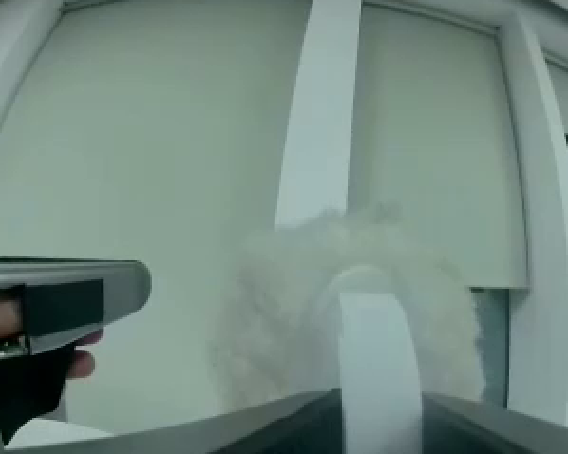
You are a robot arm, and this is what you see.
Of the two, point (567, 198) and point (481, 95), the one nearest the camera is point (567, 198).
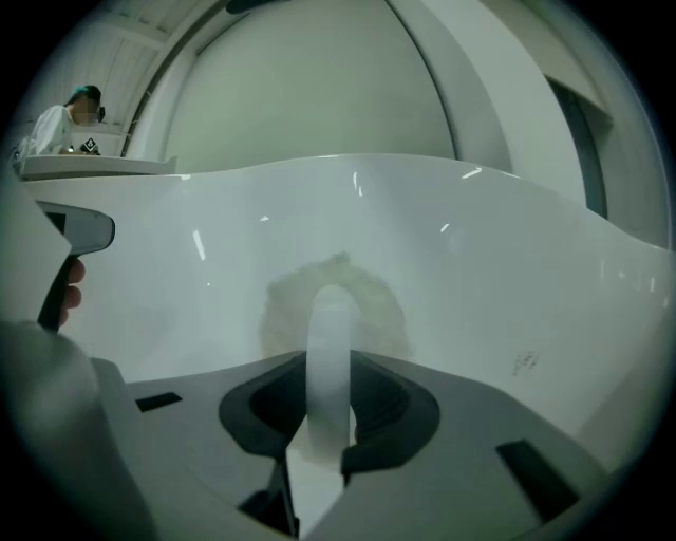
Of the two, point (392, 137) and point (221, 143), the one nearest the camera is point (392, 137).
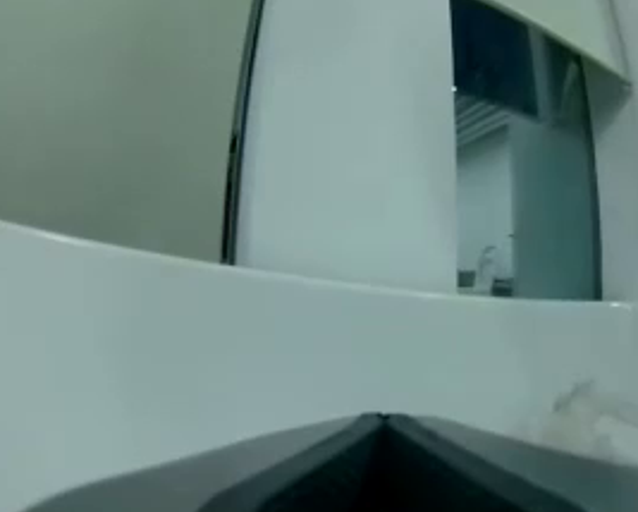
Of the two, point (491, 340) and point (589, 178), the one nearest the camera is point (491, 340).
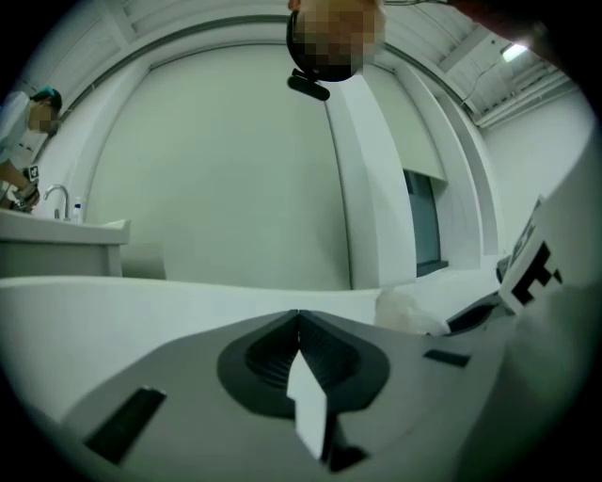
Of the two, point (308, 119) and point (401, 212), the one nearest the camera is point (401, 212).
